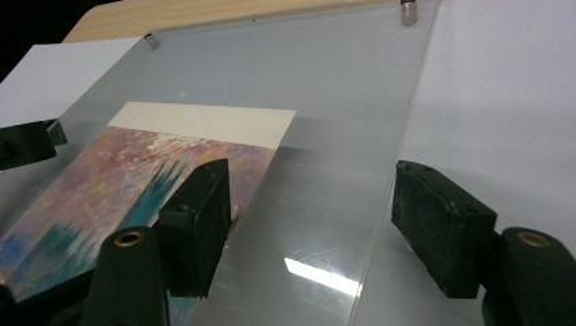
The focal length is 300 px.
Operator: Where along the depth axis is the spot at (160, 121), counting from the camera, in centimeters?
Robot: 16.8
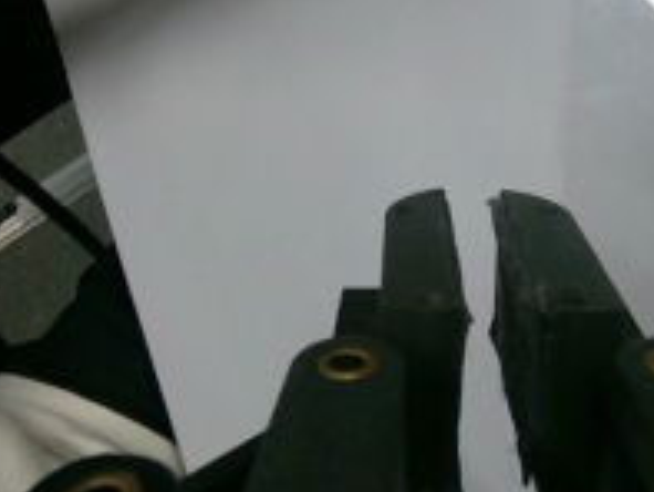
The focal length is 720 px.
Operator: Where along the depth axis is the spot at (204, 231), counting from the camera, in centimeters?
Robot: 22.8
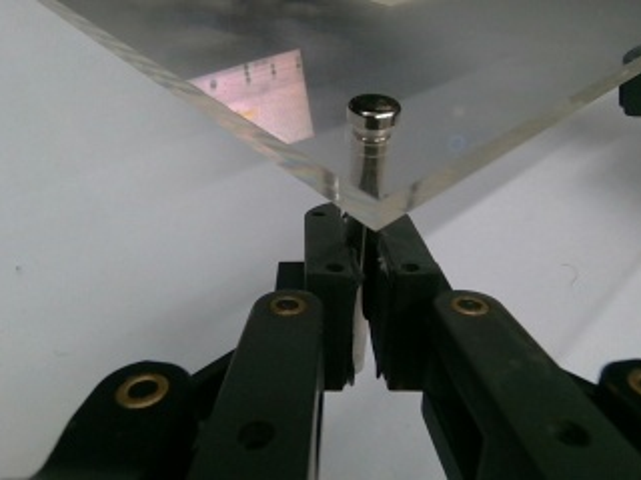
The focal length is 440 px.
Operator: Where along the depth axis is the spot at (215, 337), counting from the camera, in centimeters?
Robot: 14.1
